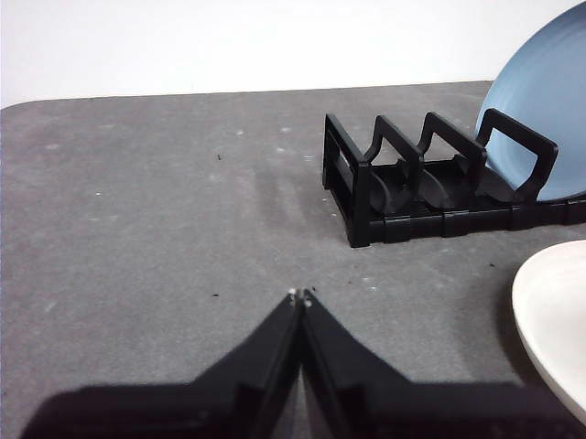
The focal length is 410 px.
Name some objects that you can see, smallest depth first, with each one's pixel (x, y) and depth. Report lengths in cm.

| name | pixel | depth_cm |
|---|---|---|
| white plate | [549, 288] | 29.2 |
| black dish rack | [387, 192] | 37.8 |
| light blue plate | [542, 86] | 43.2 |

